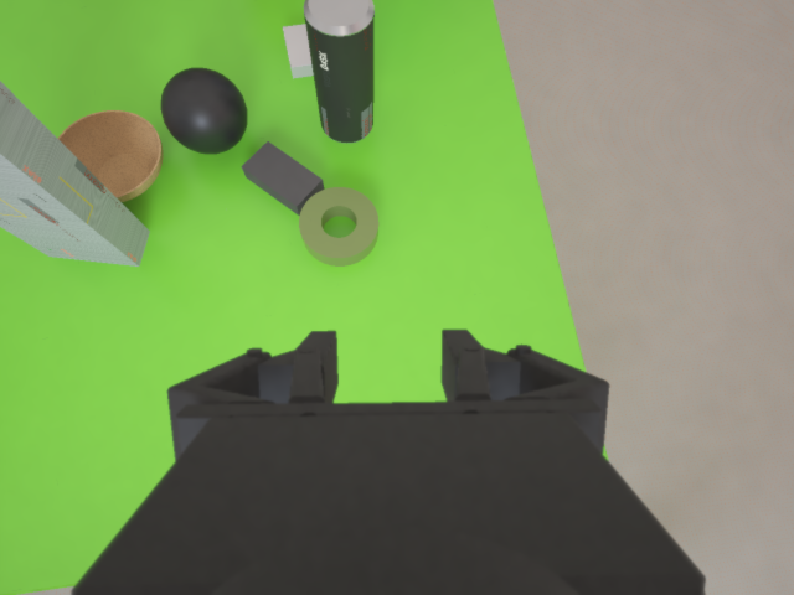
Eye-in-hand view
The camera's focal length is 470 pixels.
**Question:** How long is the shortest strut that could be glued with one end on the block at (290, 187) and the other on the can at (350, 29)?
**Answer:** 5cm

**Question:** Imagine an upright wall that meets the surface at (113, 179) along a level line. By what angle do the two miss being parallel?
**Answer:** 90°

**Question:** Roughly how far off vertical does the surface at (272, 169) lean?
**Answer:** 90°

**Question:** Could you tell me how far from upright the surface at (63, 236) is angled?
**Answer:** 0°

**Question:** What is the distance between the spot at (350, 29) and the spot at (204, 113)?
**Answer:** 14cm

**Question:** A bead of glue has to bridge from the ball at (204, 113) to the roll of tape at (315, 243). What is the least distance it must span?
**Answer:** 9cm

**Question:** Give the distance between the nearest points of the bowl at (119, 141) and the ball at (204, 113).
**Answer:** 1cm

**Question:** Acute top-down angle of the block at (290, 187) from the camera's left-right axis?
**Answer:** 37°

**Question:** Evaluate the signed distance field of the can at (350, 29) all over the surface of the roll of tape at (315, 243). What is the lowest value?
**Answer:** 6cm

